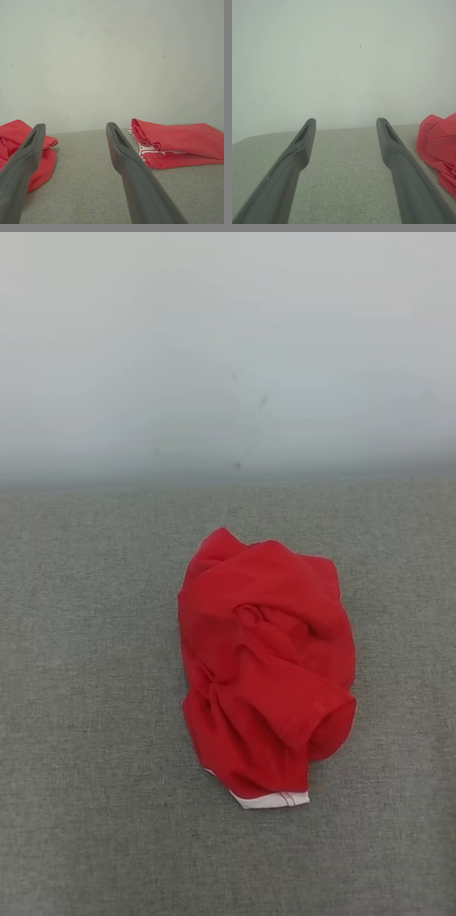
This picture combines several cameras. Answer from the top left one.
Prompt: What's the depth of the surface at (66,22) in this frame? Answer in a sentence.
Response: In this image, the depth of the surface at (66,22) is roughly 21.0 in.

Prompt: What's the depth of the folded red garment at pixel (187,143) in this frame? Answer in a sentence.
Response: In this image, the depth of the folded red garment at pixel (187,143) is roughly 13.0 in.

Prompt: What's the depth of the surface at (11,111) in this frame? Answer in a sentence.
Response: In this image, the depth of the surface at (11,111) is roughly 23.3 in.

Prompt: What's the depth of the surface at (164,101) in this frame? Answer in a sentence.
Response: In this image, the depth of the surface at (164,101) is roughly 25.5 in.

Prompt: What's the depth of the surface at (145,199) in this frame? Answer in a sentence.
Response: In this image, the depth of the surface at (145,199) is roughly 2.5 in.

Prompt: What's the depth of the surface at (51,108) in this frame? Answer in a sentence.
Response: In this image, the depth of the surface at (51,108) is roughly 23.9 in.

